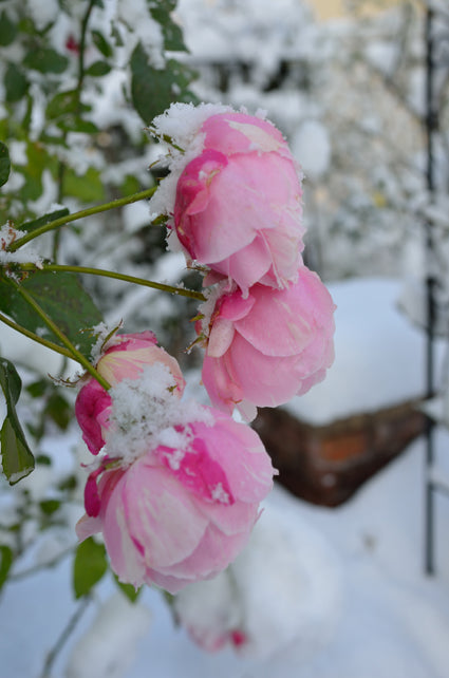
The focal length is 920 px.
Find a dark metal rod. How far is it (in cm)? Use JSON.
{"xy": [429, 313], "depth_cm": 113.8}
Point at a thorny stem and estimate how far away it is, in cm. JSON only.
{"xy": [117, 278], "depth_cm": 41.8}
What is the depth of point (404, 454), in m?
1.426
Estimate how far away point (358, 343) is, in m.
1.394
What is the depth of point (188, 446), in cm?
39.8
